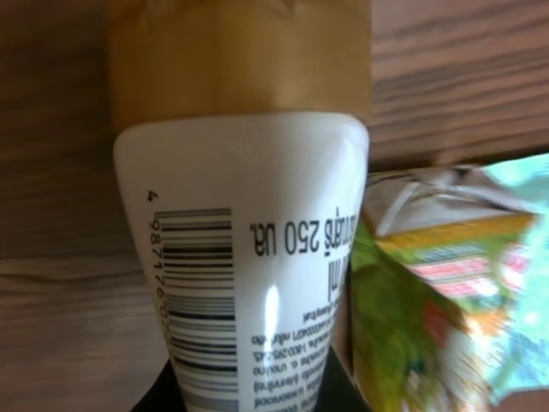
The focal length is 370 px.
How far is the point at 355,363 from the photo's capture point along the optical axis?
0.180m

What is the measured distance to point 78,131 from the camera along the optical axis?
0.136 m

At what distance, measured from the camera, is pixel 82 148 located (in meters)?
0.138

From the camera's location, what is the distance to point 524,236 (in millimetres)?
119

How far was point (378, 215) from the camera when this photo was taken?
125 millimetres

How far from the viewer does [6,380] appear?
17.2 cm

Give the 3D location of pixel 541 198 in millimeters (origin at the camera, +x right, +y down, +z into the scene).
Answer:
(112, -3, 164)

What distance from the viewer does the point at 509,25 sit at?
156mm

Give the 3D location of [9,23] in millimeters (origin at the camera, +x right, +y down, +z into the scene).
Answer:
(-90, -62, 119)

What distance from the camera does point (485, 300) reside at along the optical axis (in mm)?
119

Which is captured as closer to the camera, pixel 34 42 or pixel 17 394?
pixel 34 42

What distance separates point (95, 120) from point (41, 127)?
2.0 cm

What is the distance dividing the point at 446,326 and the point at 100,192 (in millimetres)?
136

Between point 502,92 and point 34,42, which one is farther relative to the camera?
point 502,92

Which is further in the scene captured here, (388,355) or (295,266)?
(388,355)

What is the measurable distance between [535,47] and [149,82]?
0.171m

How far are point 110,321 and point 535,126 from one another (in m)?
0.216
